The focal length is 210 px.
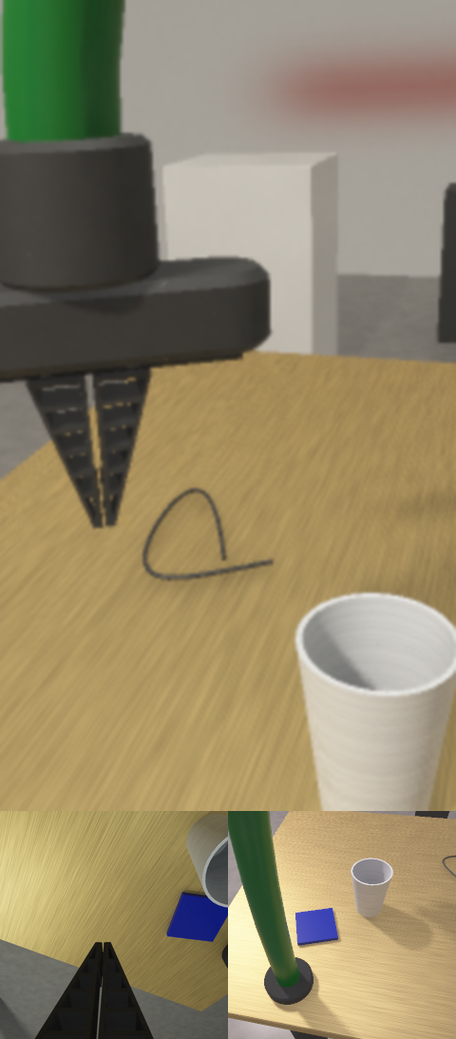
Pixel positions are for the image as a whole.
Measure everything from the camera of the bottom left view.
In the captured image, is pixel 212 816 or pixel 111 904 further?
pixel 111 904

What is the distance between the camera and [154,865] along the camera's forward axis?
1.016ft

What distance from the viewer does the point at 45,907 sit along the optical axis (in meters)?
0.358

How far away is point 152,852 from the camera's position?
0.299 metres

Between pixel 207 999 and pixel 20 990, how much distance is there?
5.343 feet

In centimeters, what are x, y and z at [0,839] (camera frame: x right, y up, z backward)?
(-15.7, 11.8, -29.1)

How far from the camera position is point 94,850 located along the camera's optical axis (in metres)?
0.298

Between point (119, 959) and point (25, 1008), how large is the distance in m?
1.807

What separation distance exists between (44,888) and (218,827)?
25.4 centimetres

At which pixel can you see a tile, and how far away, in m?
[197, 918], 0.356 m

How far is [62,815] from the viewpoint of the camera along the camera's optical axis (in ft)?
0.892

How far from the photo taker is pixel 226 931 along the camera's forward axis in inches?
15.09

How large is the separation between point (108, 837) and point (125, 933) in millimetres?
170

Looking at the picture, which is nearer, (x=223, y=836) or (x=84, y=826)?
(x=223, y=836)

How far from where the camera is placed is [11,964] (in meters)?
1.550

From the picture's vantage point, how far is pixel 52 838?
11.37 inches

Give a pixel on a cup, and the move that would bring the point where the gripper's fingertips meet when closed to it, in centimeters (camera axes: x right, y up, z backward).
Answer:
[203, 851], offset (9.6, 9.0, -7.7)

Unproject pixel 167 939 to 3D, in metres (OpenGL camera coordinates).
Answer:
(0.101, -0.027, -0.397)

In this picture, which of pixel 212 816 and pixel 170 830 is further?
pixel 170 830
